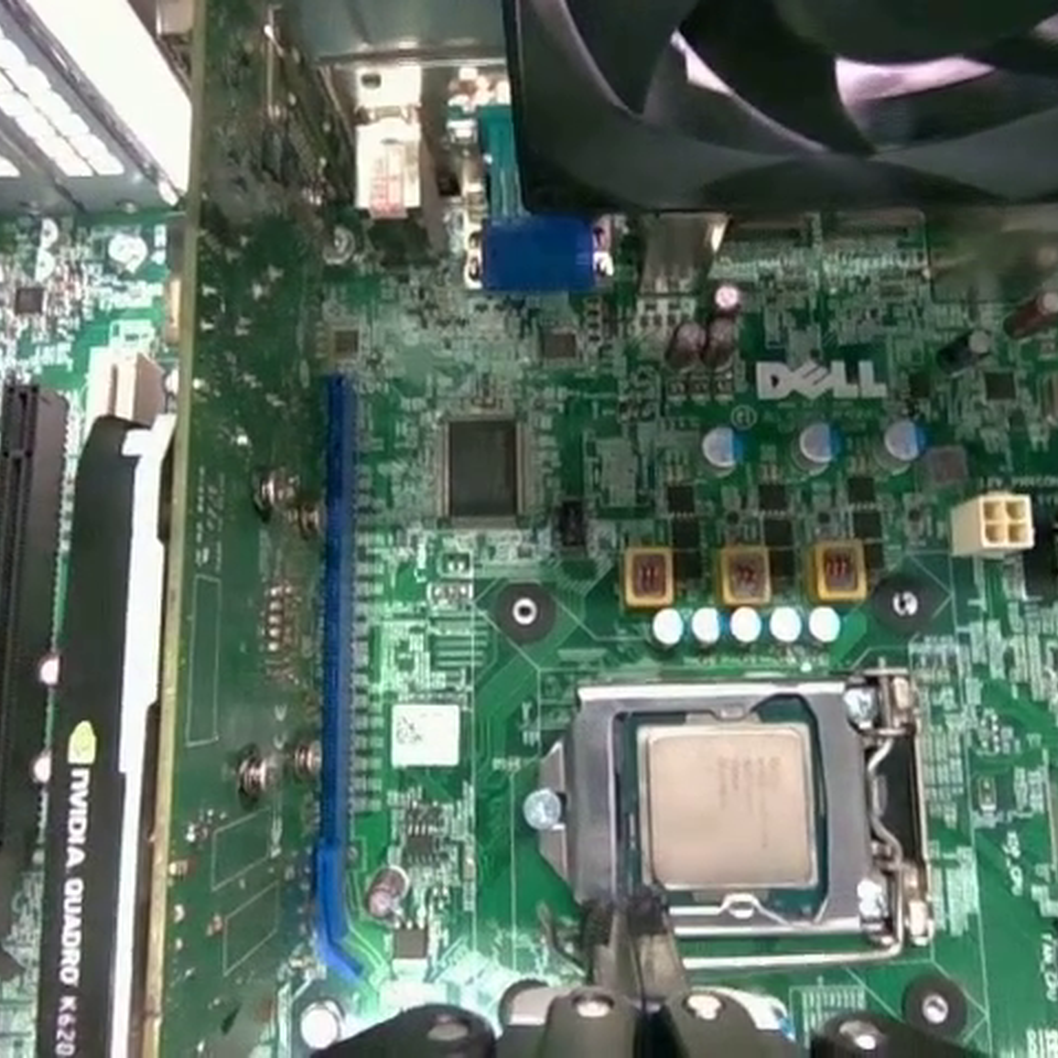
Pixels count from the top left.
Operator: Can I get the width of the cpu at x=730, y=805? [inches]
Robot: about 1.2 inches
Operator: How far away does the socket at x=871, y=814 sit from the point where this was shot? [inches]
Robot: about 6.4 inches
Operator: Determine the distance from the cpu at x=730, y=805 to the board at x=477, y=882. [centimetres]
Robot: about 5.0 centimetres
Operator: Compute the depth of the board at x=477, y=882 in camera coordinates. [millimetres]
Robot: about 165 millimetres
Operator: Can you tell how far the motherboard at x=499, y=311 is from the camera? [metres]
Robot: about 0.181 metres
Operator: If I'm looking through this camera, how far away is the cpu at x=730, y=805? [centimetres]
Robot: about 16.1 centimetres
